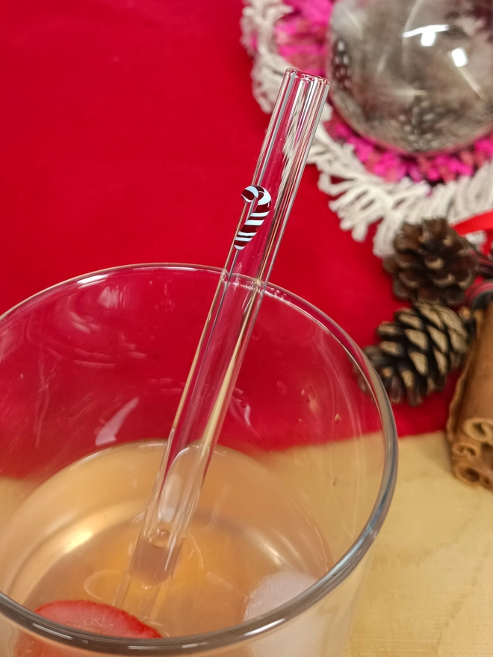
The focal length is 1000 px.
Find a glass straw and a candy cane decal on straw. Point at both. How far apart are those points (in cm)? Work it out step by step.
Glass straw: at (223, 341), depth ≈ 22.8 cm
Candy cane decal on straw: at (254, 215), depth ≈ 21.3 cm
Offset in the image plane ≈ 2.8 cm
Depth offset = 22.8 - 21.3 = 1.5 cm
Distance = √(offset in the image plane² + depth offset²) = √(2.8² + 1.5²) = 3.2 cm
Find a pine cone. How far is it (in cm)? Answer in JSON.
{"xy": [420, 349], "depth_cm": 28.6}
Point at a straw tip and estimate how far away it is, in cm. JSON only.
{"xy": [305, 76], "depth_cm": 20.6}
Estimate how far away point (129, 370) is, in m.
0.259
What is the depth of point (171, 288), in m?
0.246
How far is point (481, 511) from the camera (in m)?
0.260
